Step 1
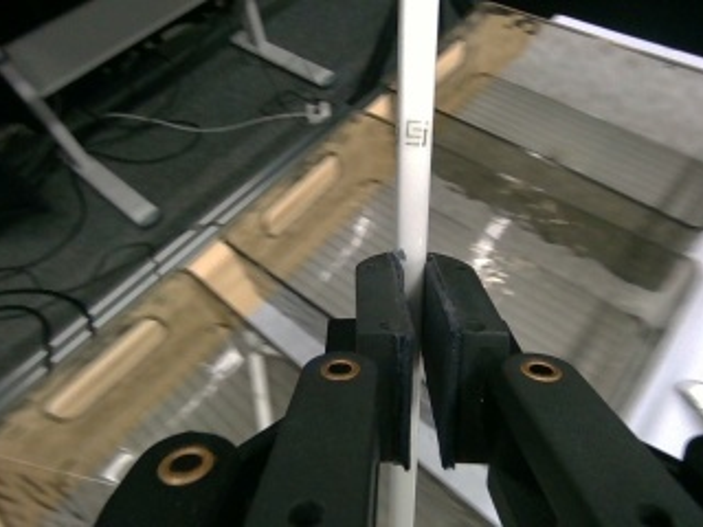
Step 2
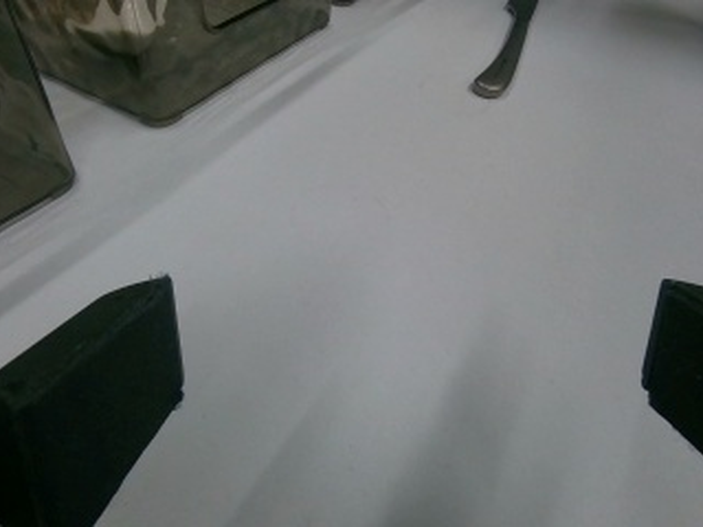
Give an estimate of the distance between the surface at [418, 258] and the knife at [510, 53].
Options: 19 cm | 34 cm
19 cm

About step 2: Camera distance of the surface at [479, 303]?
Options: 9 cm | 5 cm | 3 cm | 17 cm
17 cm

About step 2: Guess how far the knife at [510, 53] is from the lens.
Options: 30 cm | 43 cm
30 cm

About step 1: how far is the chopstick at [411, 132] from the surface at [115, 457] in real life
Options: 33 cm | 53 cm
33 cm

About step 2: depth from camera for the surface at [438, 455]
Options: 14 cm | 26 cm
14 cm

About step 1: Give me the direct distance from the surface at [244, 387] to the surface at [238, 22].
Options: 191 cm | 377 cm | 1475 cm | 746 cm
191 cm

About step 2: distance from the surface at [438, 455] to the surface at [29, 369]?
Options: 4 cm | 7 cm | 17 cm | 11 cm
11 cm

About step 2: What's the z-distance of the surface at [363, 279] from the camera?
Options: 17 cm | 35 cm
17 cm

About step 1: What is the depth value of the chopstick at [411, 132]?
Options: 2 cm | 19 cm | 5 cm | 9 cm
9 cm

